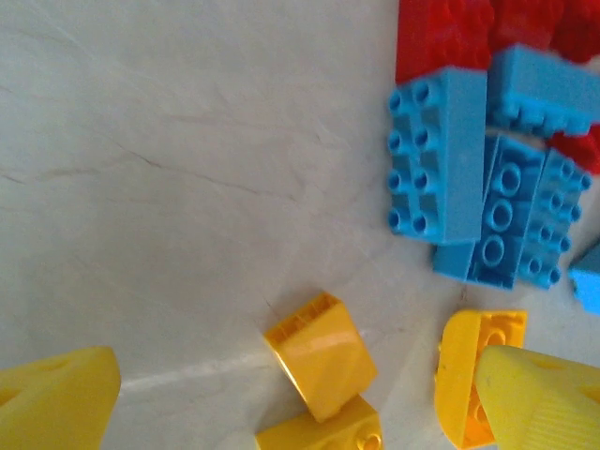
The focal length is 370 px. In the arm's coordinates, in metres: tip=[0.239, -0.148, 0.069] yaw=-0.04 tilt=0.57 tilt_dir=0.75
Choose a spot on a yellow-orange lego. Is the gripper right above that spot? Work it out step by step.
Yellow-orange lego: pixel (320, 349)
Spot straight below the gripper: (240, 311)
Gap right in the image ≈ 0.026 m
Gap up in the image ≈ -0.014 m
Image right, in the arm's axes = (cos(yaw), sin(yaw)) = (cos(-0.04), sin(-0.04)) = (0.999, -0.040)
Image up, in the arm's axes = (-sin(yaw), cos(yaw)) = (0.040, 0.999)
Move = gap right × image right + gap up × image up = 0.026 × (0.999, -0.040) + (-0.014) × (0.040, 0.999) = (0.025, -0.015) m
Goal = tip + move = (0.239, -0.148) + (0.025, -0.015) = (0.264, -0.163) m
Distance to move = √(0.025² + (-0.015)²) = 0.029 m
Lined up (within 0.02 m)? 0.029 ≥ 0.02, so no
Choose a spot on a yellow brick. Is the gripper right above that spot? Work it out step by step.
Yellow brick: pixel (354, 430)
Spot straight below the gripper: (240, 311)
Gap right in the image ≈ 0.040 m
Gap up in the image ≈ -0.048 m
Image right, in the arm's axes = (cos(yaw), sin(yaw)) = (cos(-0.04), sin(-0.04)) = (0.999, -0.040)
Image up, in the arm's axes = (-sin(yaw), cos(yaw)) = (0.040, 0.999)
Move = gap right × image right + gap up × image up = 0.040 × (0.999, -0.040) + (-0.048) × (0.040, 0.999) = (0.038, -0.050) m
Goal = tip + move = (0.239, -0.148) + (0.038, -0.050) = (0.277, -0.198) m
Distance to move = √(0.038² + (-0.050)²) = 0.063 m
Lined up (within 0.02 m)? 0.063 ≥ 0.02, so no
